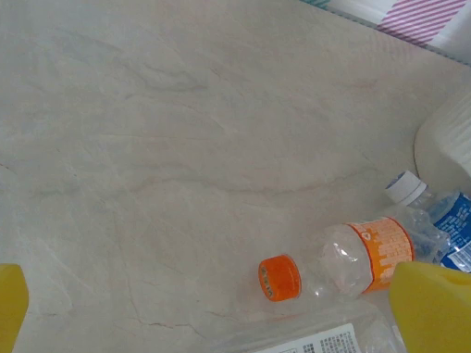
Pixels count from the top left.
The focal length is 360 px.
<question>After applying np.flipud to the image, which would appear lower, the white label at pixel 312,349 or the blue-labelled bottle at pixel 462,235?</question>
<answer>The blue-labelled bottle.</answer>
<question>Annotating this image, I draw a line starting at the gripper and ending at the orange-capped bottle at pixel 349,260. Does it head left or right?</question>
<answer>Right.</answer>
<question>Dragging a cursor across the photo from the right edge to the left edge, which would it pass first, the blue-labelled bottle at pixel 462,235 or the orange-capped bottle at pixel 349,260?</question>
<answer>The blue-labelled bottle.</answer>
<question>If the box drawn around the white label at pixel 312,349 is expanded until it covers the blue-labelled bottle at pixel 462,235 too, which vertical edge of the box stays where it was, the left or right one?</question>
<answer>Left.</answer>
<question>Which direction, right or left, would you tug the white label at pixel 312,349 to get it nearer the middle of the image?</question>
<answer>Left.</answer>
